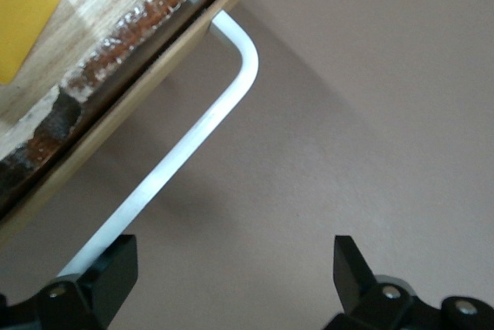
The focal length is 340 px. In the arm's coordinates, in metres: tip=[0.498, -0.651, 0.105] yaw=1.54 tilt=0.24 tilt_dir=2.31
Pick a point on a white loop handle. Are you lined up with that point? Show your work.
White loop handle: pixel (203, 122)
Where the gripper would land: (219, 213)
Gap right in the picture ≈ -0.016 m
Gap up in the picture ≈ 0.061 m
Picture right, in the arm's axes = (cos(yaw), sin(yaw)) = (cos(1.54), sin(1.54)) = (0.031, 1.000)
Picture up, in the arm's axes = (-sin(yaw), cos(yaw)) = (-1.000, 0.031)
Move = gap right × picture right + gap up × picture up = -0.016 × (0.031, 1.000) + 0.061 × (-1.000, 0.031) = (-0.061, -0.014) m
New position = tip + move = (0.498, -0.651) + (-0.061, -0.014) = (0.437, -0.665) m
Length of the move = √((-0.061)² + (-0.014)²) = 0.063 m
Lined up (within 0.02 m)? 0.063 ≥ 0.02, so no
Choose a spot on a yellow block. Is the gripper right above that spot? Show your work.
Yellow block: pixel (1, 9)
Where the gripper would land: (219, 213)
Gap right in the picture ≈ -0.090 m
Gap up in the picture ≈ 0.104 m
Picture right, in the arm's axes = (cos(yaw), sin(yaw)) = (cos(1.54), sin(1.54)) = (0.031, 1.000)
Picture up, in the arm's axes = (-sin(yaw), cos(yaw)) = (-1.000, 0.031)
Move = gap right × picture right + gap up × picture up = -0.090 × (0.031, 1.000) + 0.104 × (-1.000, 0.031) = (-0.107, -0.087) m
New position = tip + move = (0.498, -0.651) + (-0.107, -0.087) = (0.391, -0.738) m
Length of the move = √((-0.107)² + (-0.087)²) = 0.138 m
Lined up (within 0.02 m)? 0.138 ≥ 0.02, so no
